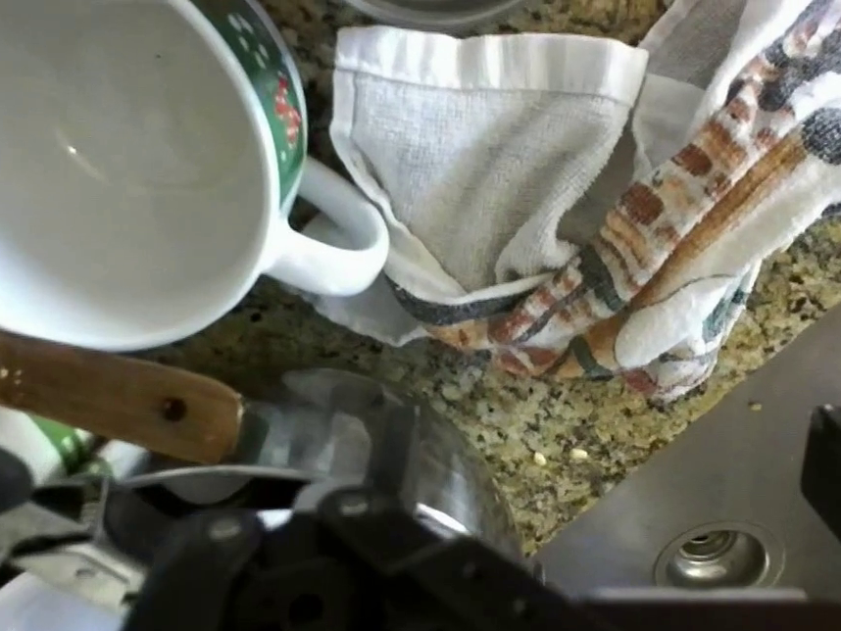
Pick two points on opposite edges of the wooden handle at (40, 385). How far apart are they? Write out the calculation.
True size ≈ 2.2 cm
Endpoints: (32, 414), (53, 342)
Size in pixels = sqrt((53 - 32)^2 + (414 - 342)^2) = 75 px
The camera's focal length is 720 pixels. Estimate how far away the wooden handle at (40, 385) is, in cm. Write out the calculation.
Distance = focal length * true size / size in pixels = 720 * 2.2 / 75 = 21.1 cm
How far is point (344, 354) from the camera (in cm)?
33.1
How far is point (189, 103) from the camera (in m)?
0.260
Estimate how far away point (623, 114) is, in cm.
24.0
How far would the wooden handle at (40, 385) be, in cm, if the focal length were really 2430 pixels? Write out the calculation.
Distance = focal length * true size / size in pixels = 2430 * 2.2 / 75 = 71.3 cm
